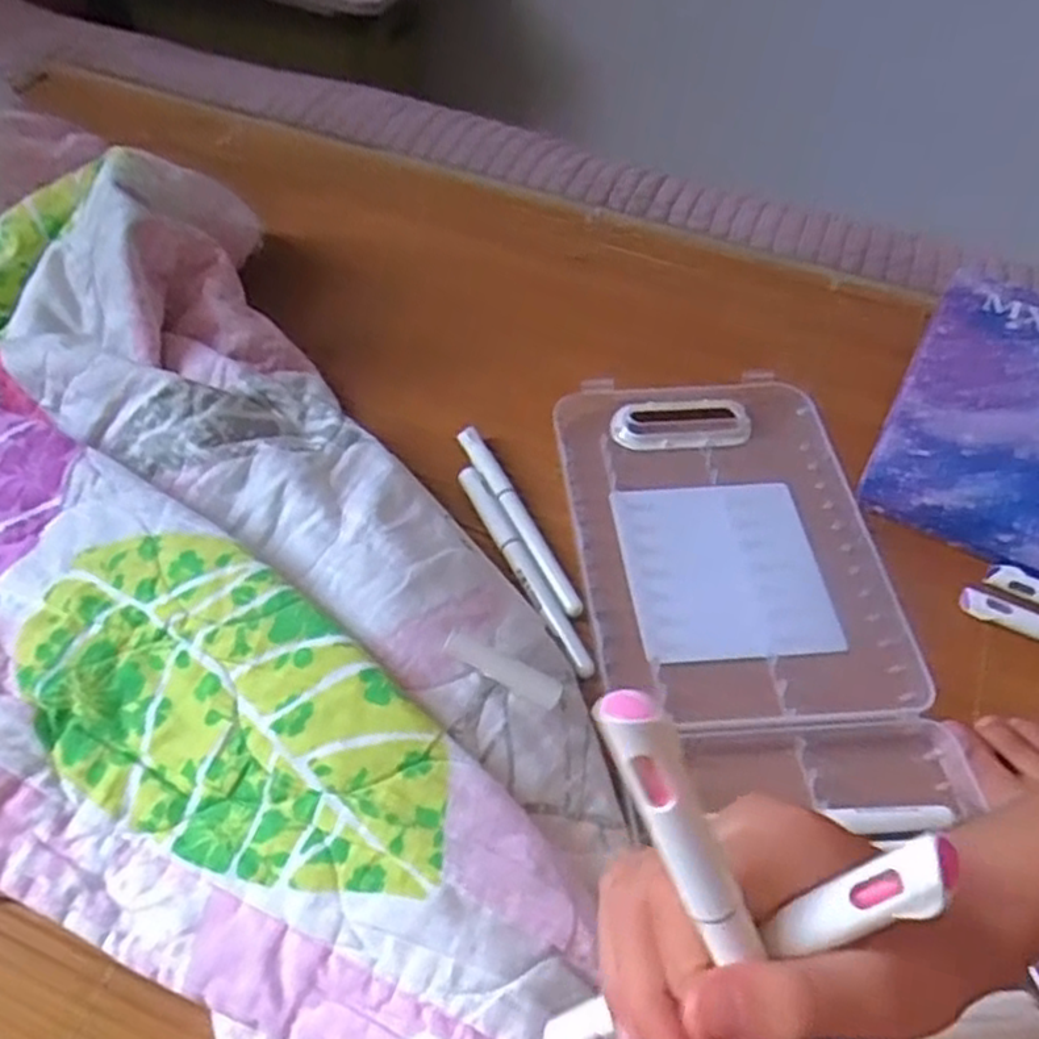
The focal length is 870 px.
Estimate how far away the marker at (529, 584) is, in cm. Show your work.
Edges: (463, 467), (592, 678)
Actual size across the view ≈ 12.5 cm
Apparent size = √((592 - 463)² + (678 - 467)²) = 247 px
Depth = focal length × actual size / apparent size = 870 × 12.5 / 247 = 44.0 cm
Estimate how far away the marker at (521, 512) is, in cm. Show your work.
Edges: (463, 429), (582, 614)
Actual size across the view ≈ 11.6 cm
Apparent size = √((582 - 463)² + (614 - 429)²) = 220 px
Depth = focal length × actual size / apparent size = 870 × 11.6 / 220 = 45.9 cm
